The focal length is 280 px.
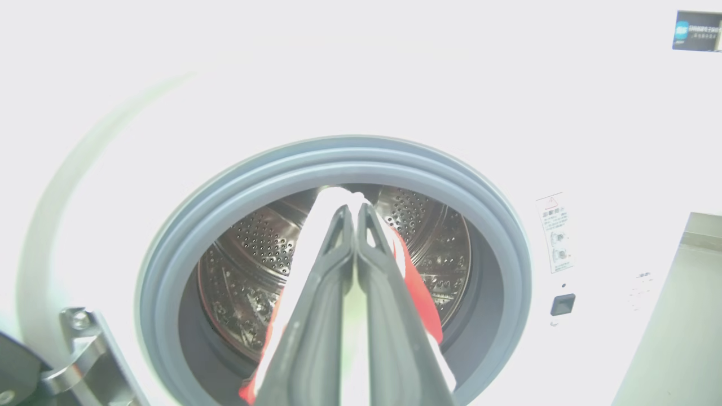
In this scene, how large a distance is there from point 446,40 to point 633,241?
0.753ft

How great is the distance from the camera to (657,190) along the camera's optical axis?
0.21 meters

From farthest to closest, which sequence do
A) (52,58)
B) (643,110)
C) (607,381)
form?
1. (607,381)
2. (643,110)
3. (52,58)

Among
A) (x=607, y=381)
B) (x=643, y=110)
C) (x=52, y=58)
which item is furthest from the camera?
(x=607, y=381)

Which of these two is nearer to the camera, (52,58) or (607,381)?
(52,58)

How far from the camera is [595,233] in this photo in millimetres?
227

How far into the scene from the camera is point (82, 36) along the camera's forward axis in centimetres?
14.0

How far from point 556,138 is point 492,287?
0.14 meters

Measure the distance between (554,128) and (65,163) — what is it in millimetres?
314

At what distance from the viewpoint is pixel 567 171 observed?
0.684ft

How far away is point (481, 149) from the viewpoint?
0.20 meters

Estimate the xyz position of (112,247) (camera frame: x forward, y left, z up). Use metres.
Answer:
(0.197, 0.180, -0.038)

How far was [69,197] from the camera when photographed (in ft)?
0.58

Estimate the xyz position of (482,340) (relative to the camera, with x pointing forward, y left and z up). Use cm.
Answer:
(28.3, -12.7, -15.0)

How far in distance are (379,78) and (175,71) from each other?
11.8cm

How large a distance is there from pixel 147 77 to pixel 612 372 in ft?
1.58

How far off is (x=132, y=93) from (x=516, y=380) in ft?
1.38

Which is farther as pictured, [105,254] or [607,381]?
[607,381]

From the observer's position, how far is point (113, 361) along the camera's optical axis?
227mm

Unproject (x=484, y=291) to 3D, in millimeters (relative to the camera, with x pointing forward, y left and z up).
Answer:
(272, -122, -95)

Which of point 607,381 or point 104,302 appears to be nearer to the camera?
point 104,302

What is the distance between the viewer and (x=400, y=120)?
18.8 centimetres

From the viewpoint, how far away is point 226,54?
0.15 m
